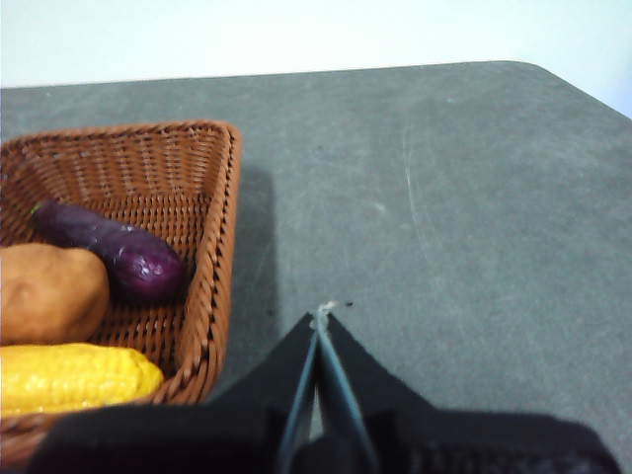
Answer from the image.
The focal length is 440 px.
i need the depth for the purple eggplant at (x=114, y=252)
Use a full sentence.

The depth of the purple eggplant at (x=114, y=252) is 25.9 centimetres.

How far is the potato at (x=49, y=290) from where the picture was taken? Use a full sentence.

The camera sees the potato at (x=49, y=290) at a depth of 22.0 centimetres.

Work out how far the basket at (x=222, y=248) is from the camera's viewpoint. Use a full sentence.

From the look of it, the basket at (x=222, y=248) is 24.7 centimetres from the camera.

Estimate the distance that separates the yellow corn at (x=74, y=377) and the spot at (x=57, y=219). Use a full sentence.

The direct distance between the yellow corn at (x=74, y=377) and the spot at (x=57, y=219) works out to 14.0 centimetres.

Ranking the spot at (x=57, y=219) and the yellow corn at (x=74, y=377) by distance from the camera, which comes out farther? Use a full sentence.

Checking the spot at (x=57, y=219) against the yellow corn at (x=74, y=377), the farther from the camera turns out to be the spot at (x=57, y=219).

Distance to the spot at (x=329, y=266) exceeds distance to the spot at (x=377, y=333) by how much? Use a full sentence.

How much farther the spot at (x=329, y=266) is than the spot at (x=377, y=333) from the camera: 5.2 centimetres.

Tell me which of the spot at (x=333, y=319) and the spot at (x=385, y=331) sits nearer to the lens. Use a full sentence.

Of the spot at (x=385, y=331) and the spot at (x=333, y=319), the one nearer the lens is the spot at (x=333, y=319).

